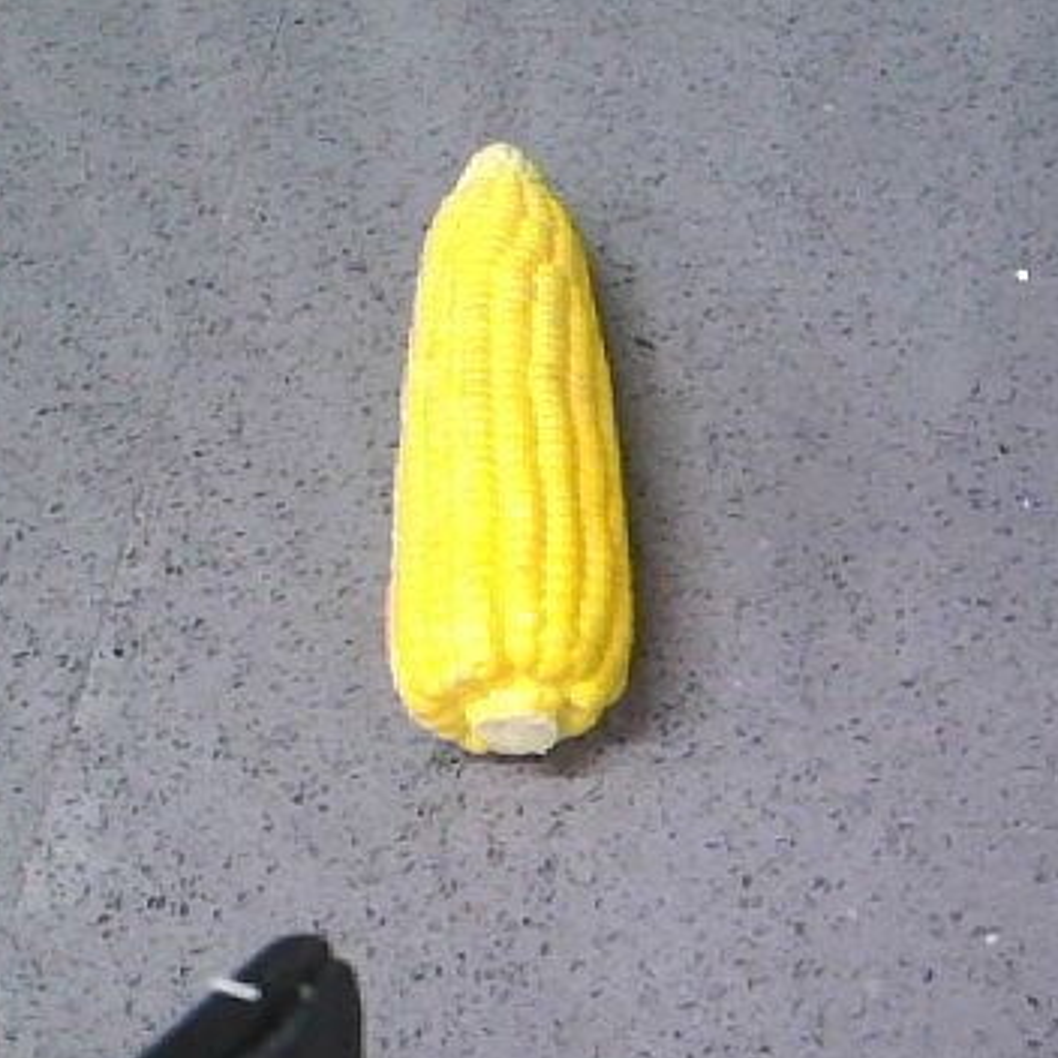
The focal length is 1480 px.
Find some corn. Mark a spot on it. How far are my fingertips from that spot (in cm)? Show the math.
Where the fingertips would meet: at (756, 1032), depth ≈ 11.7 cm
Corn: at (509, 599), depth ≈ 29.6 cm
Forward = object depth − fingertip depth = 29.6 − 11.7 = 17.9 cm
Right of the fingertips ≈ -4.5 cm
Down from the fingertips ≈ -3.7 cm
Distance = √(forward² + right² + down²) = √(17.9² + (-4.5)² + (-3.7)²) = 18.8 cm
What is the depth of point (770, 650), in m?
0.339
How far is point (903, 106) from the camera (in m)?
0.451
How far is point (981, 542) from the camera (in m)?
0.356
